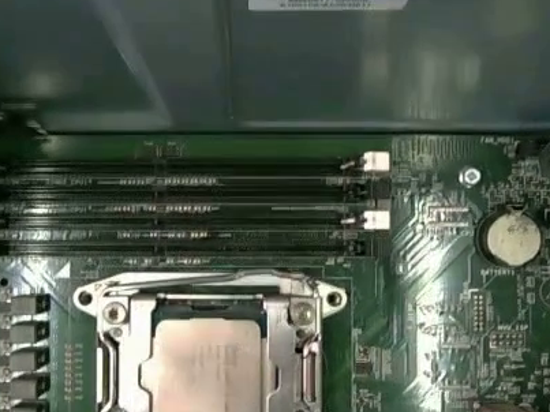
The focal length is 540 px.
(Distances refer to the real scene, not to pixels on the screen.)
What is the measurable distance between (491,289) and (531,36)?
111 mm

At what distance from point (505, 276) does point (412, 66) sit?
0.104 meters

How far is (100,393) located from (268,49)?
13.7 centimetres

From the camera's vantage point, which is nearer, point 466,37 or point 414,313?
point 466,37

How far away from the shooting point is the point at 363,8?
0.111 m

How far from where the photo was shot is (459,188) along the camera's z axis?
0.700ft

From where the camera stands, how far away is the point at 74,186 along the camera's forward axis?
0.659 feet

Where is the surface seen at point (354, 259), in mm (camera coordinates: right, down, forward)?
(30, 21, 207)

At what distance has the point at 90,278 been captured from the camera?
0.656 feet

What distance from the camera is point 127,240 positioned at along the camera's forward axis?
20.1 cm

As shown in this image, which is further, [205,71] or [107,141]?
[107,141]

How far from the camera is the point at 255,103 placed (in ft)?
0.578

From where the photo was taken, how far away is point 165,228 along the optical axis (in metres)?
0.202

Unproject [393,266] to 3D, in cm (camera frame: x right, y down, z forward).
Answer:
(4.5, 2.3, 20.9)

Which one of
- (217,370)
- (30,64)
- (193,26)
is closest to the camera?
(193,26)

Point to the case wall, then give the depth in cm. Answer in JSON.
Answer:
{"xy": [205, 38], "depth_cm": 12.5}

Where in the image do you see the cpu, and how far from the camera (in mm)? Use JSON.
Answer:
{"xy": [205, 373], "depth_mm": 192}

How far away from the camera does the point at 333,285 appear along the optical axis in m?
0.206

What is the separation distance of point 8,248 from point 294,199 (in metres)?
0.109
